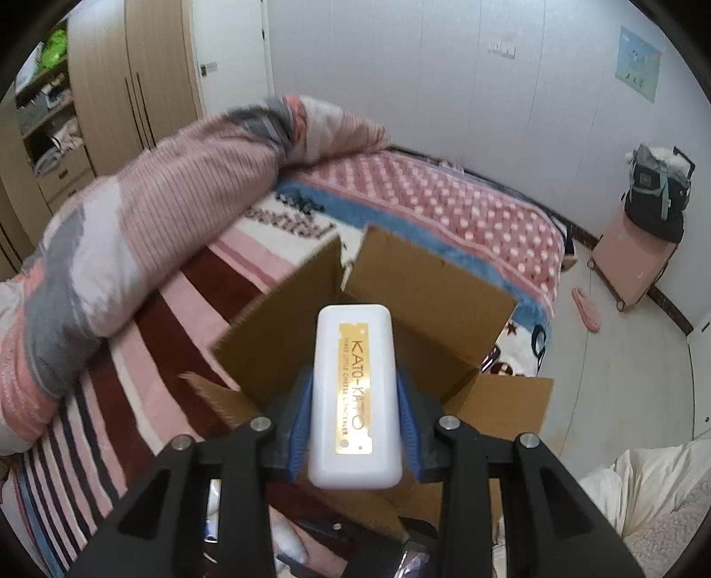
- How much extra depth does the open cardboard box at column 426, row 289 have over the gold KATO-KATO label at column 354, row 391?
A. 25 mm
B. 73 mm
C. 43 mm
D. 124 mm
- D
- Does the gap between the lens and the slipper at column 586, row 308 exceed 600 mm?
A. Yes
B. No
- A
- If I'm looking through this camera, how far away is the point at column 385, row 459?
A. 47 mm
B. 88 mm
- B
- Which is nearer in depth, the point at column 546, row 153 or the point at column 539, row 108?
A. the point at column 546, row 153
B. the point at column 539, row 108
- B
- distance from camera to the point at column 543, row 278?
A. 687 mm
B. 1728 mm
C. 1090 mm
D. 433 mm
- D
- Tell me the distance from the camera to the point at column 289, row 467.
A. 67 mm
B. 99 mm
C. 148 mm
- A
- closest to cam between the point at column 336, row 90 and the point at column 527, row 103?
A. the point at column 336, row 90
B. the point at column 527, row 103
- B
